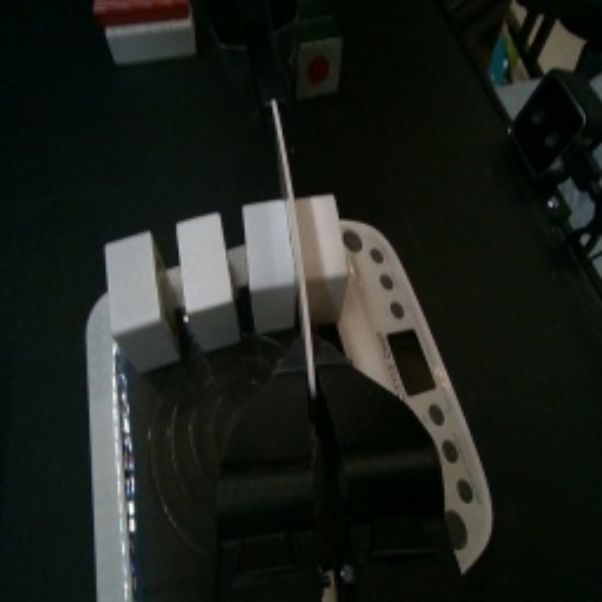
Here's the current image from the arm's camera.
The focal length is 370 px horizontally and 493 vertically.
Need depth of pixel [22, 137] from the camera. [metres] 0.281 metres.
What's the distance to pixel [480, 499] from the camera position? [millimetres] 191 millimetres.
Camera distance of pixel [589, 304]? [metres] 0.249 metres.
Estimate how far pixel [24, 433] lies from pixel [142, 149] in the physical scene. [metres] 0.165 metres.
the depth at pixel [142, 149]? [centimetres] 28.0 centimetres.
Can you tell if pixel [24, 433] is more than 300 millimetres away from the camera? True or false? False.
